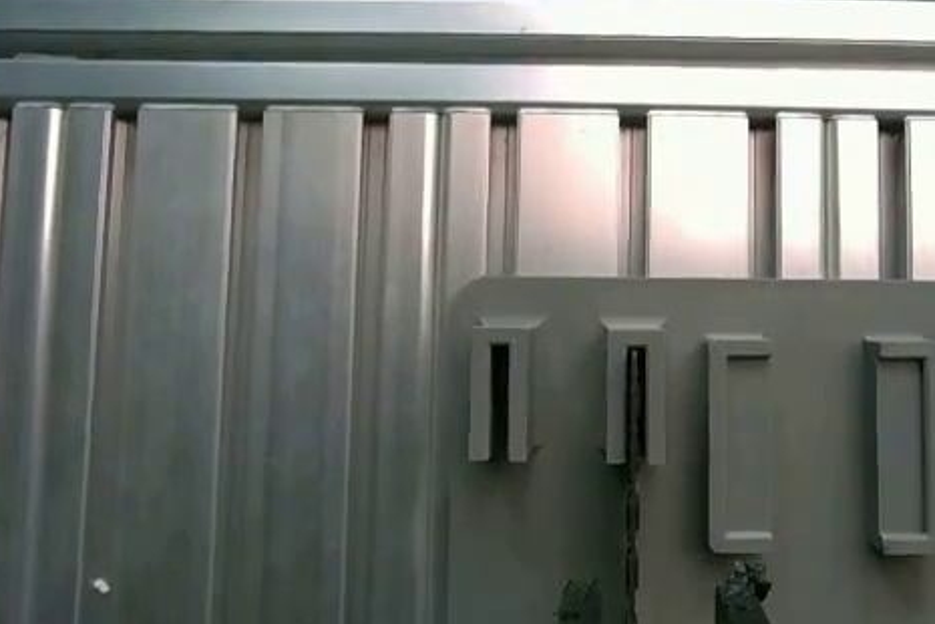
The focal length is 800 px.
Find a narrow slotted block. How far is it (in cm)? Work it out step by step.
Location: (903, 365)
Edges: (904, 336), (906, 554)
Size in the image = √((906 − 904)² + (554 − 336)²) = 218 px
Physical size ≈ 6.0 cm
Distance = focal length × physical size / size in the image = 800 × 6.0 / 218 = 22.0 cm
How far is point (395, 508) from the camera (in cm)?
23.6
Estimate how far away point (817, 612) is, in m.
0.23
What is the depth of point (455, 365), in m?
0.24
